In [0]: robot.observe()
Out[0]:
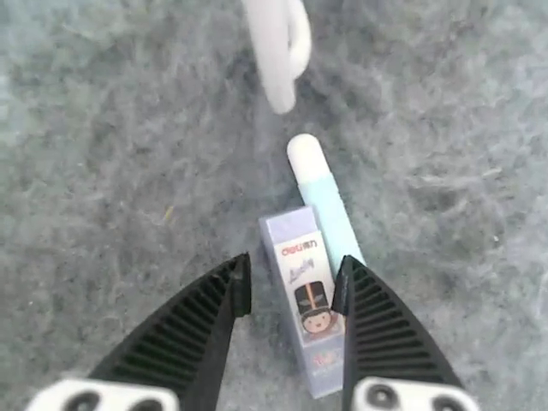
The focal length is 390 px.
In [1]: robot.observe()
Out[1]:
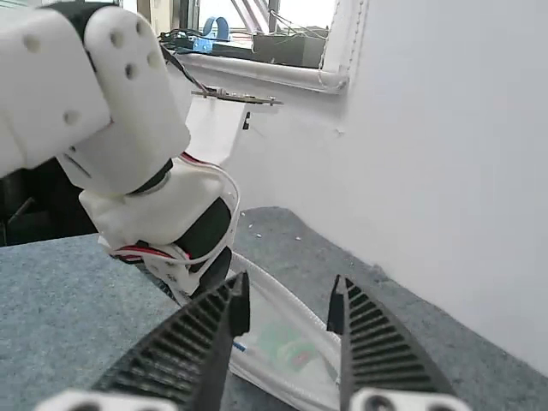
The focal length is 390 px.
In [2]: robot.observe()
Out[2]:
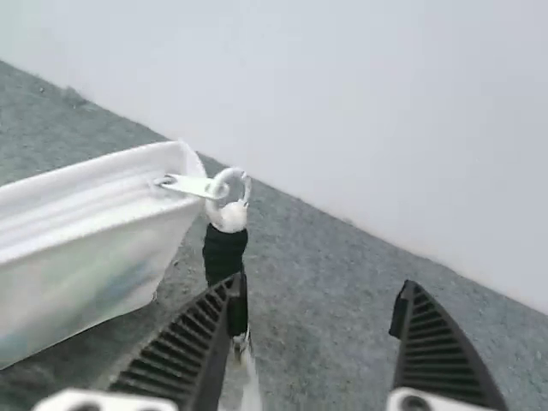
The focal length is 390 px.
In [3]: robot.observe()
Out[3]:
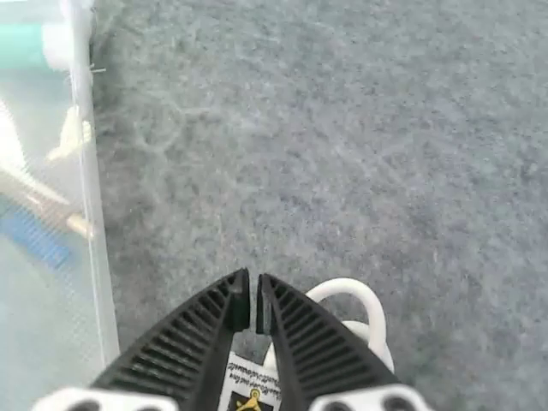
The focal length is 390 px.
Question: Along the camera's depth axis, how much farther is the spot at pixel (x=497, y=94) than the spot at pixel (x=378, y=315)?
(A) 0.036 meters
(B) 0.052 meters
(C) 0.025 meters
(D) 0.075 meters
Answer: (D)

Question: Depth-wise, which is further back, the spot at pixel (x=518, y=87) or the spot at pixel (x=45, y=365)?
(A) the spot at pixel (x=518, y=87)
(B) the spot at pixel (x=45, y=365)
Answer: (A)

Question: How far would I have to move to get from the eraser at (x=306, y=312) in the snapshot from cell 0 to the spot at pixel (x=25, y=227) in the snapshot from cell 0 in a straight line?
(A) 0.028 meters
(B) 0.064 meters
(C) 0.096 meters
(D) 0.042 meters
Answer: (C)

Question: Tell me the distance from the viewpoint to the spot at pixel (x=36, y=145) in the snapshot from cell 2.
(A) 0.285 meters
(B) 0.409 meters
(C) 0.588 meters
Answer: (B)

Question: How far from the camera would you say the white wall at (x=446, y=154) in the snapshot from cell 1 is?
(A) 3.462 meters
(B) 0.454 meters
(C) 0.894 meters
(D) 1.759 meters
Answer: (B)

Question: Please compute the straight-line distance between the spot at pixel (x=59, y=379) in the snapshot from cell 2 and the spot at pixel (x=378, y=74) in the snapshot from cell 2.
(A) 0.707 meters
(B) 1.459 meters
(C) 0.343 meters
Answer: (C)

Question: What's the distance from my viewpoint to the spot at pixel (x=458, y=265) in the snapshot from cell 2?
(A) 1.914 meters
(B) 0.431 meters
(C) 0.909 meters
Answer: (B)

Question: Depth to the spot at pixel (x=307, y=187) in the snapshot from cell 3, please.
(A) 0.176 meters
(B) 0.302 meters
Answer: (A)

